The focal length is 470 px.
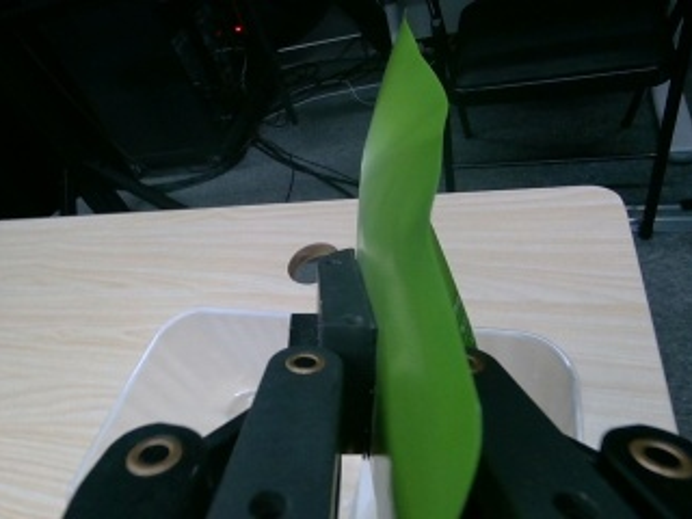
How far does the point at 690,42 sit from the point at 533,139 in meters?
0.565

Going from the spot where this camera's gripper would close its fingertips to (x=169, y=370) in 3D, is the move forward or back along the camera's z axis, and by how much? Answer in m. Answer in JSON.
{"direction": "forward", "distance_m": 0.181}

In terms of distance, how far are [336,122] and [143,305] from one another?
1.489m

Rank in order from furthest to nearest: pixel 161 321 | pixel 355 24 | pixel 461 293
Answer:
1. pixel 355 24
2. pixel 161 321
3. pixel 461 293

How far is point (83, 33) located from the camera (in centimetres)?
140.4

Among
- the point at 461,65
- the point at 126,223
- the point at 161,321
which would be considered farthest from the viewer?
the point at 461,65

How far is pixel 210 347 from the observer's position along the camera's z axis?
31.0 centimetres

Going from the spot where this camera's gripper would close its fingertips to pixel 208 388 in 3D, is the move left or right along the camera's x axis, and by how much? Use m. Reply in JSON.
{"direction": "left", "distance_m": 0.099}

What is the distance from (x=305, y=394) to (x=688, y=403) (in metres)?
1.019

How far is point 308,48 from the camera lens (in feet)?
7.431

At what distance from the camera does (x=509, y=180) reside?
132.4 centimetres

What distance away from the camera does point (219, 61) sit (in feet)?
5.863

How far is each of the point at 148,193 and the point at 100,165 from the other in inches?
7.13

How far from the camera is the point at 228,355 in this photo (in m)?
0.319

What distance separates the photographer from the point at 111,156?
64.90 inches

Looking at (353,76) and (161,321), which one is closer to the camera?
(161,321)

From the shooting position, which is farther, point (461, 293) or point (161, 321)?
point (161, 321)

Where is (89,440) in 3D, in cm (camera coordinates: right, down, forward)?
(-20.4, 14.4, 35.8)

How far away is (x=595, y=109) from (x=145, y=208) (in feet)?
5.090

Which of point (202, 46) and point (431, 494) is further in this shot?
point (202, 46)

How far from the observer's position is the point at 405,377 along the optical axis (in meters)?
0.068

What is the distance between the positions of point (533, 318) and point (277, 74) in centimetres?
171.6

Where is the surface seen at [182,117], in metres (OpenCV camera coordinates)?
(-0.588, -0.509, 1.649)

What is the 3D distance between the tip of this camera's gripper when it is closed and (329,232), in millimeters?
341

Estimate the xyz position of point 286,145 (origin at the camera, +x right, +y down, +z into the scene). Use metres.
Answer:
(-0.230, -0.434, 1.788)

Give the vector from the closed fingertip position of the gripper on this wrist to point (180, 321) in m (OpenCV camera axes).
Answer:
(-0.106, 0.033, 0.179)

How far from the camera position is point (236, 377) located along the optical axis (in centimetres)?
33.6
